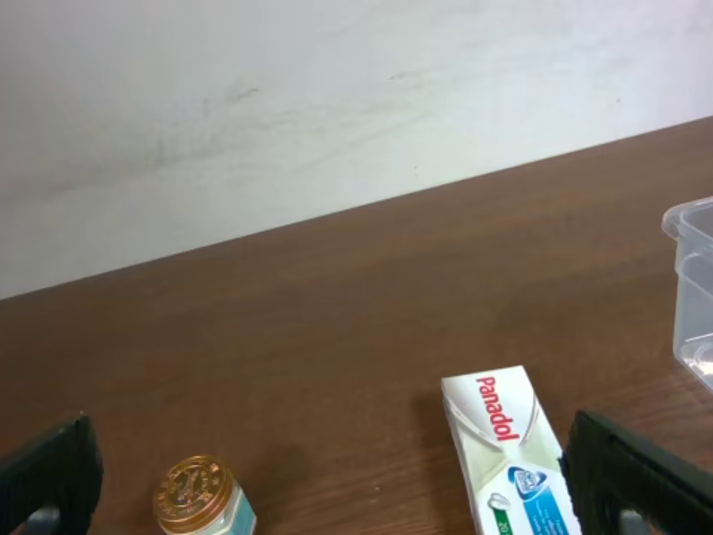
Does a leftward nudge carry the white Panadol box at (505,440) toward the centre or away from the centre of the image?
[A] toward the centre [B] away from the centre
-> [A] toward the centre
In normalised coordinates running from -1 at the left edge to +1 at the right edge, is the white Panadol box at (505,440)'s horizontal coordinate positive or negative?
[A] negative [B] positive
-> [B] positive
